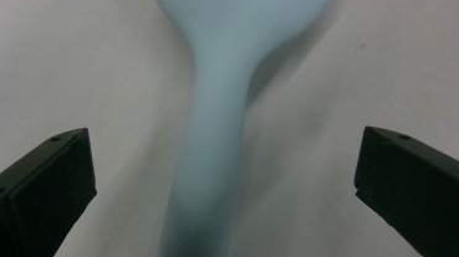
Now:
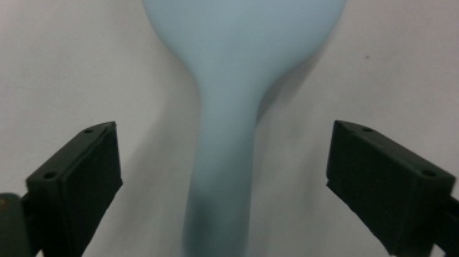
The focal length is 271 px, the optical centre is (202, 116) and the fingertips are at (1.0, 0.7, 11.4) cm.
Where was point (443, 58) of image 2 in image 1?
[438, 53]
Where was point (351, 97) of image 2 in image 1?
[347, 86]
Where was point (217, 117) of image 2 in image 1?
[209, 95]
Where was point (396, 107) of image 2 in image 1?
[391, 99]
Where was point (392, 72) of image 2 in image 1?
[387, 63]
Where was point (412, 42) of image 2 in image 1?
[407, 35]
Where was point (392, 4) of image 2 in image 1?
out of view
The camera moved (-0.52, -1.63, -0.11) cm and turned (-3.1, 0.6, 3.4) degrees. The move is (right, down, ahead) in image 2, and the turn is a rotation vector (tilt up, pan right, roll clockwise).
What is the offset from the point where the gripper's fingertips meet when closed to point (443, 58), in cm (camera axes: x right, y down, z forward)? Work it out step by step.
In image 1: (438, 53)
Lens distortion: small
Corrected for the turn = (438, 53) rotated by (3.1, -0.6, -3.4) degrees = (432, 24)
Shift in y = 24 - 58 = -34 px
Pixels from centre = 24 - 116 = -92 px
Depth = (focal length · move down - pixels from centre · move ahead) / shift = (271 · (-1.63) - (-92) · (-0.11)) / (-34) = (-441.73 - 10.12) / (-34) = -451.85 / (-34) = 13.3 cm
Right of the camera = (x - centre x) · depth / focal length = (443 - 202) · 13.3 / 271 = 11.8 cm
Down from the camera = (y - centre y) · depth / focal length = (58 - 116) · 13.3 / 271 = -2.8 cm
Offset = (right, down, depth) - fingertips = (11.8, -2.8, 13.3) - (1.0, 0.7, 11.4) = (10.8, -3.5, 1.9) cm
If I closed now, would that point be between the fingertips? no
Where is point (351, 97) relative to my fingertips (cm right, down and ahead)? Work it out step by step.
In image 1: (347, 86)
Lens distortion: small
Corrected for the turn = (347, 86) rotated by (3.1, -0.6, -3.4) degrees = (342, 63)
Shift in y = 63 - 97 = -34 px
Pixels from centre = 63 - 116 = -53 px
Depth = (focal length · move down - pixels from centre · move ahead) / shift = (271 · (-1.63) - (-53) · (-0.11)) / (-34) = (-441.73 - 5.83) / (-34) = -447.56 / (-34) = 13.2 cm
Right of the camera = (x - centre x) · depth / focal length = (351 - 202) · 13.2 / 271 = 7.3 cm
Down from the camera = (y - centre y) · depth / focal length = (97 - 116) · 13.2 / 271 = -0.9 cm
Offset = (right, down, depth) - fingertips = (7.3, -0.9, 13.2) - (1.0, 0.7, 11.4) = (6.3, -1.6, 1.8) cm
If I closed now, would that point be between the fingertips? no
